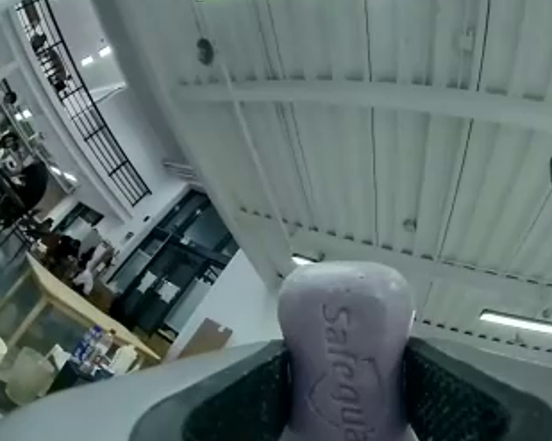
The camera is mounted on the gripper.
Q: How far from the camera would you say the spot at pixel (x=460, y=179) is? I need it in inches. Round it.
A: About 69 inches from the camera.
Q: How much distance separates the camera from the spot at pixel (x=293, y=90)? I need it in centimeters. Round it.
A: It's about 189 centimeters away.
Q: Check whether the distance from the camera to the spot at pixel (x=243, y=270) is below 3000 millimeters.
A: Nope
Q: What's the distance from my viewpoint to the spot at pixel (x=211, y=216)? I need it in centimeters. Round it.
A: About 764 centimeters.
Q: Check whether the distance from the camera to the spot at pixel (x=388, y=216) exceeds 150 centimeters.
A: Yep
